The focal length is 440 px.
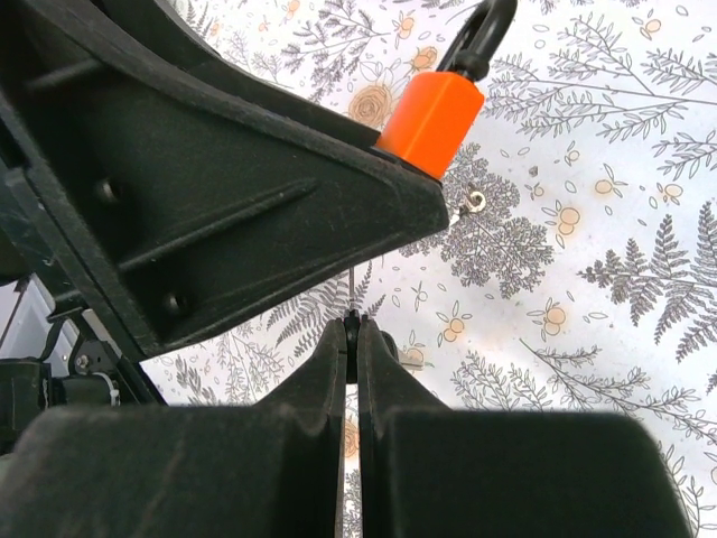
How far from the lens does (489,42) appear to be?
11.3cm

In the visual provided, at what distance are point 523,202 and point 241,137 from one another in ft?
0.72

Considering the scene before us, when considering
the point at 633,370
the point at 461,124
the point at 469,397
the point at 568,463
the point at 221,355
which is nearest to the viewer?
the point at 568,463

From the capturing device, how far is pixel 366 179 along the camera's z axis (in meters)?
0.11

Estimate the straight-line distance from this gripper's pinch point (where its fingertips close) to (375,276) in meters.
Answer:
0.18

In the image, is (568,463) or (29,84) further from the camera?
(29,84)

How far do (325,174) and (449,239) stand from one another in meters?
0.21

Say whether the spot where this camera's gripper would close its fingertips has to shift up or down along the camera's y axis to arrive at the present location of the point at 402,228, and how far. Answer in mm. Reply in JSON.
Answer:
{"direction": "up", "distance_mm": 31}

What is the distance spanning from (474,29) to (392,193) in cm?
5.2

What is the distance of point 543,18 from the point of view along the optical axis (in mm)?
286

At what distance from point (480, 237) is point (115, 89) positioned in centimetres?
23.7

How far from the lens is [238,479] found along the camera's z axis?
0.03 m

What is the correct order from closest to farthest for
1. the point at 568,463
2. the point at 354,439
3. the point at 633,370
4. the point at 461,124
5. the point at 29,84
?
1. the point at 568,463
2. the point at 29,84
3. the point at 461,124
4. the point at 633,370
5. the point at 354,439

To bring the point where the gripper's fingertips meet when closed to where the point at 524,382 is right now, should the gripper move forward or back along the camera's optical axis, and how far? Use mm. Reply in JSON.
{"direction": "forward", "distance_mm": 112}

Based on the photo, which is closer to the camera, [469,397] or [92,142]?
[92,142]

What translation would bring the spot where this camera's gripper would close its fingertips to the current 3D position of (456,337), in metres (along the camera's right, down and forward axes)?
(0.065, 0.023, 0.138)

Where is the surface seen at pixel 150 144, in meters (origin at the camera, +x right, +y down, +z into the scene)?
(-0.046, -0.029, 0.097)

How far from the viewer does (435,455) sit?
0.03 m

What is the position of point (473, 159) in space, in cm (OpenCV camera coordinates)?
(7.8, -7.8, 29.9)

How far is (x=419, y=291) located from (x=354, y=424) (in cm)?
10.7

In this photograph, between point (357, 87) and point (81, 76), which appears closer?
point (81, 76)

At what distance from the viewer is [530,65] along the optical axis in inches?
11.30

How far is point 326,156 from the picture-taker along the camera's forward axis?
10.4 centimetres

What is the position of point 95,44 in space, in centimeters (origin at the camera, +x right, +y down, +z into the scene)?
(-4.8, -4.2, 8.0)

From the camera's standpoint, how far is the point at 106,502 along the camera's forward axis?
3.0 centimetres

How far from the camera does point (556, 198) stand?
0.27 meters

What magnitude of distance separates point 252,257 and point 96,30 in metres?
0.06
